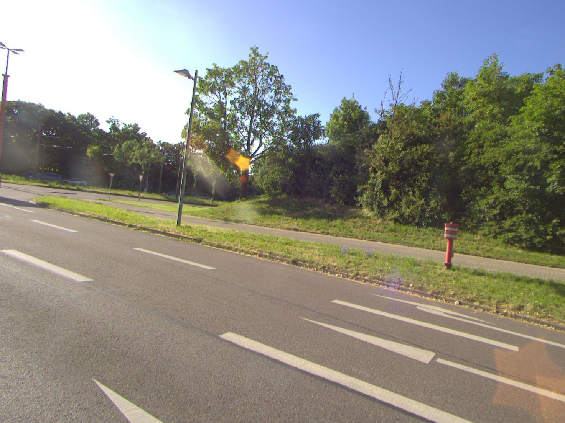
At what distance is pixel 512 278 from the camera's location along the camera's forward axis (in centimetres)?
977

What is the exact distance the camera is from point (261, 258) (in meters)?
11.5

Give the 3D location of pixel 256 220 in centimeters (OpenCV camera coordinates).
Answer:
(-149, 53, 2213)

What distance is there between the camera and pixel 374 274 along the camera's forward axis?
9.68 meters

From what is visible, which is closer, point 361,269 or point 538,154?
point 361,269

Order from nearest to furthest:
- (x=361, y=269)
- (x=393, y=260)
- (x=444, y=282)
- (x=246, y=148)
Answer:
(x=444, y=282), (x=361, y=269), (x=393, y=260), (x=246, y=148)

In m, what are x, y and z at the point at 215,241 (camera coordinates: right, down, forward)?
(-2.30, 1.00, 13.05)

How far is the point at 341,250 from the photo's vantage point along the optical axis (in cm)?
1223

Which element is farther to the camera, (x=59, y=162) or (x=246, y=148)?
(x=59, y=162)

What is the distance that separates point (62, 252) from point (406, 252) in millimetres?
10985

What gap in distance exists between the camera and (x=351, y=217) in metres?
20.5

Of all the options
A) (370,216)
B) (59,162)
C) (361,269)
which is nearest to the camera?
(361,269)

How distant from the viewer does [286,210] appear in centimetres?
2368

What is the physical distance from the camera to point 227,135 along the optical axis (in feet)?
87.7

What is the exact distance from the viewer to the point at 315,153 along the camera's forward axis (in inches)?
1041

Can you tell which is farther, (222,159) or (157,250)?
(222,159)

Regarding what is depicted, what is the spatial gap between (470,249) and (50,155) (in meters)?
76.6

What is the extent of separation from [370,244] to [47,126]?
237 feet

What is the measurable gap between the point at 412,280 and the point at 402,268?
3.75ft

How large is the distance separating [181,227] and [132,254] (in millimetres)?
5826

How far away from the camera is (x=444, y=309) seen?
7424 mm

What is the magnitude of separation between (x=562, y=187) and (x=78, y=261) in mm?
16728

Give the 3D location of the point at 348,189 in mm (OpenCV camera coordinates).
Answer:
(3937, -1276, 22606)
